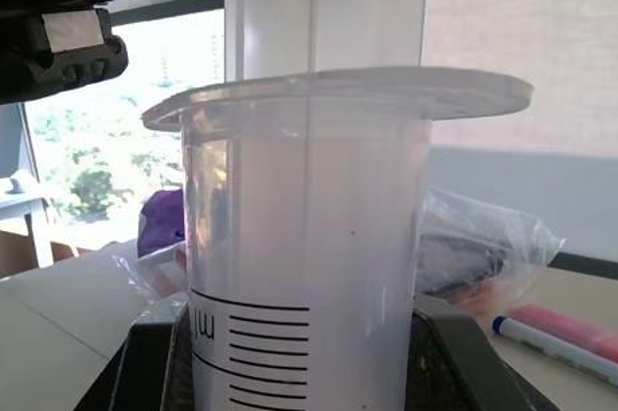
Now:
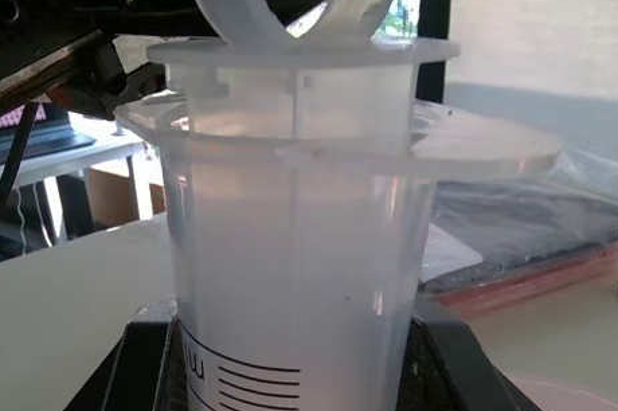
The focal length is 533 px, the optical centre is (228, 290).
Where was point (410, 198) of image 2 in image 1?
moved
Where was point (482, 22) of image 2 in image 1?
hidden
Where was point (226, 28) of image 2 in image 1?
out of view
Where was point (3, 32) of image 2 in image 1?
out of view
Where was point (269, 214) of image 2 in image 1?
moved
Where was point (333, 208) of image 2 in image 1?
moved
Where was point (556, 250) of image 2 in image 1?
[423, 291]
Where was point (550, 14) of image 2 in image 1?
hidden
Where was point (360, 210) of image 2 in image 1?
moved
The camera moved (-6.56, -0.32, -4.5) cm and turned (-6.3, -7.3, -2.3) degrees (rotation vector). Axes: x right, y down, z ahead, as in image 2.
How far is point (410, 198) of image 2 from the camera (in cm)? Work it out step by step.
Match in image 1: it moved, so can't triangulate
Depth ≈ 6.6 cm
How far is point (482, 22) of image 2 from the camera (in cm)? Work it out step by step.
Match in image 1: hidden, so can't triangulate
Depth ≈ 82.5 cm
